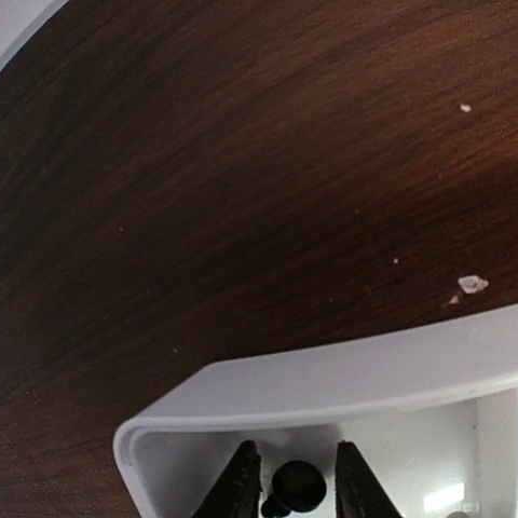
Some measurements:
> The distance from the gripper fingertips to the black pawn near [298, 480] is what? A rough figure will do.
7 millimetres.
